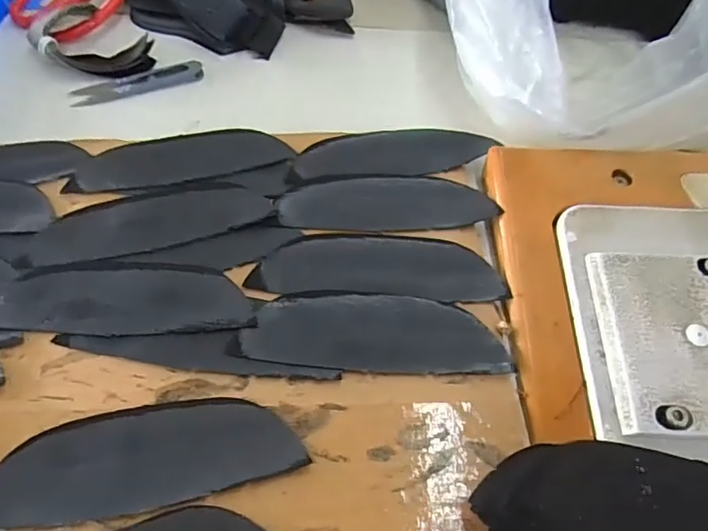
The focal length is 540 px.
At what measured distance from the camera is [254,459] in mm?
253

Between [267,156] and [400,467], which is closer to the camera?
[400,467]

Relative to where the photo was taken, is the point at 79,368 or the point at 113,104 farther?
the point at 113,104

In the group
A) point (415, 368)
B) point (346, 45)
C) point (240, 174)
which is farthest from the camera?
point (346, 45)

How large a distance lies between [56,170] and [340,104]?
215 millimetres

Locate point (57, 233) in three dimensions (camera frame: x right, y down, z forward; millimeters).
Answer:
(-181, -20, 326)

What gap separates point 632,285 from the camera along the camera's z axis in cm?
29.5

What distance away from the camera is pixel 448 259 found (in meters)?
0.322

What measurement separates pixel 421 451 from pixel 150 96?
0.335 metres

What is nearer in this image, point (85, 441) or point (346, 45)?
point (85, 441)

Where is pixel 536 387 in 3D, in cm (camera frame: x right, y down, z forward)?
(9.5, 6.3, 28.1)

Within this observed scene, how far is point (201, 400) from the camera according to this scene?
0.883ft

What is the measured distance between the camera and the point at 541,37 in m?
0.347

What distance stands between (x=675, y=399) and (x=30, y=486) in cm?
30.5

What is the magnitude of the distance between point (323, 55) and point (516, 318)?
11.68 inches

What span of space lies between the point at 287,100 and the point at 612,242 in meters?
0.265

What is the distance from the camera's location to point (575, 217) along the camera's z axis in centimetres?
32.6

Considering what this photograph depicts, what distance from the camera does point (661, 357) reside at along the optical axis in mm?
277

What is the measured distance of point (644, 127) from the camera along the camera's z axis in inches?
13.53

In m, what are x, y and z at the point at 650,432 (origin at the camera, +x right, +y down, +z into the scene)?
(0.142, 0.080, 0.260)

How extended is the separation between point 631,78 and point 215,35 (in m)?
0.327

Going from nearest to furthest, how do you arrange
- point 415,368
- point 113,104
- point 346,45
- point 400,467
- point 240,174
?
point 400,467 → point 415,368 → point 240,174 → point 113,104 → point 346,45

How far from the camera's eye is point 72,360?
0.913 feet
